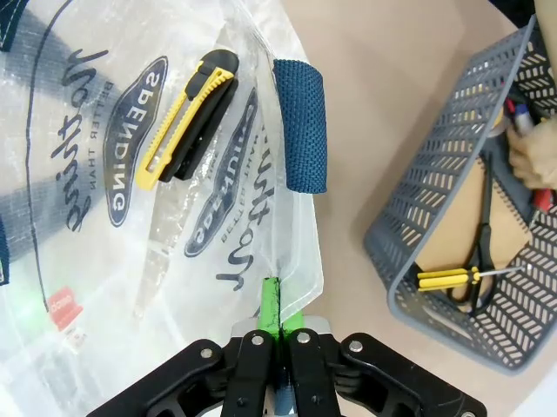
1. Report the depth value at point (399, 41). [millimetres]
263
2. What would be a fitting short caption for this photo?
Gripper near a bag and a basket of tools
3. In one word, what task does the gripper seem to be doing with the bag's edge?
Grasping
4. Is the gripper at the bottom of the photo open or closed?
Closed
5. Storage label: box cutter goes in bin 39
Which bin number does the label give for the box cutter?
Bin 39
